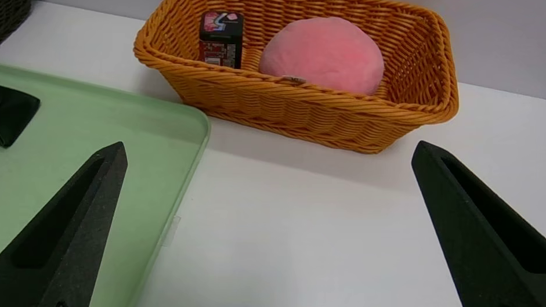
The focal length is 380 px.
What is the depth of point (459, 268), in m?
0.096
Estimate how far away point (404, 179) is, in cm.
37.3
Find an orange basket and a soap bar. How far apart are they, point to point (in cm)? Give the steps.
Orange basket: pixel (337, 119), depth ~ 34.3 cm
Soap bar: pixel (221, 26), depth ~ 35.1 cm
Offset across the image ~ 13.7 cm
Depth offset = 35.1 - 34.3 = 0.8 cm
Straight-line distance = sqrt(offset across the image**2 + depth offset**2) = sqrt(13.7**2 + 0.8**2) = 13.7 cm
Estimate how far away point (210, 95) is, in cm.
36.9
